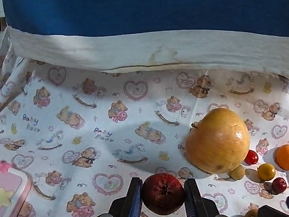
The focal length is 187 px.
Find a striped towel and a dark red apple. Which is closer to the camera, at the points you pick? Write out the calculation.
Striped towel: pixel (171, 5), depth: about 15.9 cm
Dark red apple: pixel (163, 197), depth: about 10.5 cm
Comparison: 10.5 < 15.9
Closer to the camera: dark red apple
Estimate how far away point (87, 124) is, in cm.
27.9
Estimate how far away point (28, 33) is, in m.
0.138
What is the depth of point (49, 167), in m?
0.212
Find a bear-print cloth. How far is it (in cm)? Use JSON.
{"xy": [89, 127], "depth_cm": 27.9}
